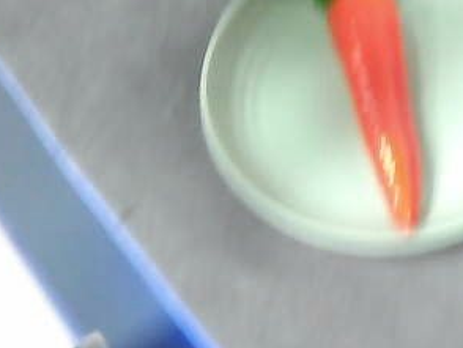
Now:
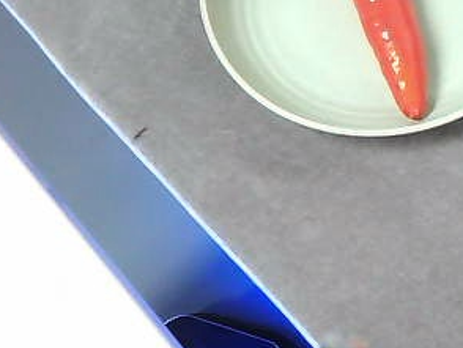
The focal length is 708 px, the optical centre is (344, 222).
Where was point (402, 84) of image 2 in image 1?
[395, 193]
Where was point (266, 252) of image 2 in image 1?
out of view
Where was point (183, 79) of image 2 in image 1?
[176, 164]
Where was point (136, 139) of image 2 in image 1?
[124, 219]
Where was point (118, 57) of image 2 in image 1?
[112, 136]
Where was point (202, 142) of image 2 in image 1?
[189, 230]
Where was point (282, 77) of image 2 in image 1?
[277, 172]
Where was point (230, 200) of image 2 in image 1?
[213, 293]
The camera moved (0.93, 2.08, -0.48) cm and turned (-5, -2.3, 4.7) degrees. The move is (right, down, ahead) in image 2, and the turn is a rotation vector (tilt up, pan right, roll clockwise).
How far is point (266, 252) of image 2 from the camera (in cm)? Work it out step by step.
Match in image 1: out of view, so can't triangulate
Depth ≈ 36.3 cm
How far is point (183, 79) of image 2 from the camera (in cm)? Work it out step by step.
Match in image 1: (176, 164)
Lens distortion: small
Corrected for the turn = (176, 164) rotated by (5, 2.3, -4.7) degrees = (197, 115)
Parallax in y = 115 - 79 = 36 px
Pixels from centre = 115 - 222 = -107 px
Depth = (focal length · move down - pixels from centre · move ahead) / parallax = (708 · 2.08 - (-107) · (-0.48)) / 36 = (1472.64 - 51.36) / 36 = 1421.28 / 36 = 39.5 cm
